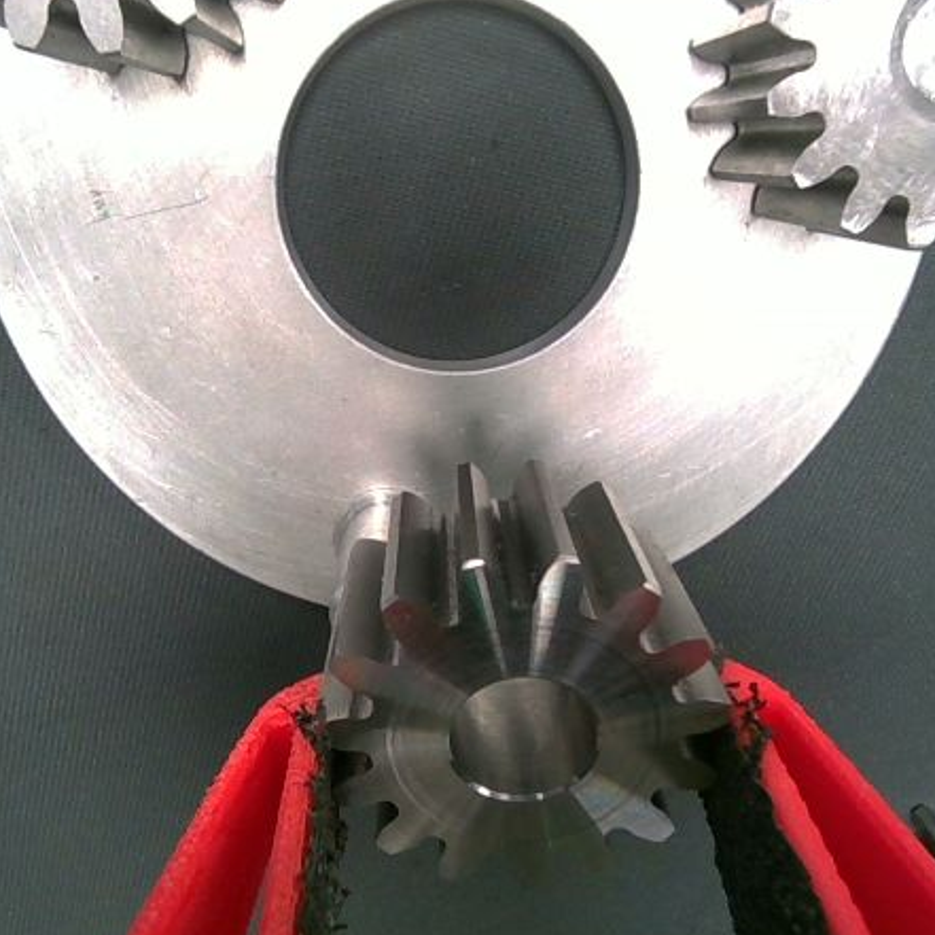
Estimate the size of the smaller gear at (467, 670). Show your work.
True size ≈ 3.8 cm
Edges: (325, 692), (706, 635)
Size in the image = sqrt((706 - 325)^2 + (692 - 635)^2) = 385 px
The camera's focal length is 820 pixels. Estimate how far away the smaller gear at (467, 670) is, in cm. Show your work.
Distance from the camera = focal length * true size / size in the image = 820 * 3.8 / 385 = 8.1 cm
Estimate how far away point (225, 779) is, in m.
0.074
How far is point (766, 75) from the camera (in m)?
0.093
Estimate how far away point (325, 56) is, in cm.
10.9
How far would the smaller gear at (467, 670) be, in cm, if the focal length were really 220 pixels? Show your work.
Distance from the camera = focal length * true size / size in the image = 220 * 3.8 / 385 = 2.2 cm
